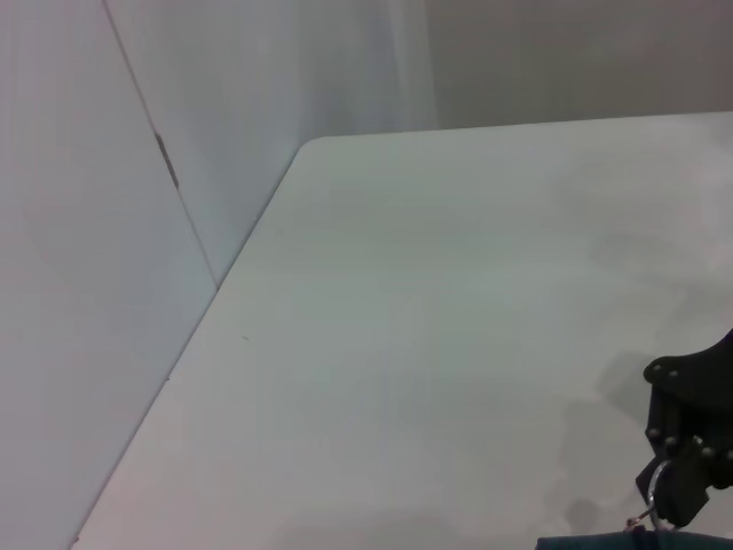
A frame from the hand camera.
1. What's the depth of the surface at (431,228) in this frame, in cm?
The camera is 61.8 centimetres from the surface at (431,228).
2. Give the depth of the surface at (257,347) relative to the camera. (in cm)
About 53.6 centimetres from the camera.
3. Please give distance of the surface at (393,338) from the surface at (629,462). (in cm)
It's about 18.3 centimetres.
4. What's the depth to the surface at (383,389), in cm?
Its depth is about 48.3 centimetres.
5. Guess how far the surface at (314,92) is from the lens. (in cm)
Its depth is about 80.7 centimetres.
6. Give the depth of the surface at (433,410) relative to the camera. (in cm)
The depth is 46.1 centimetres.
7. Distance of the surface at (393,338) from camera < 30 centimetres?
no
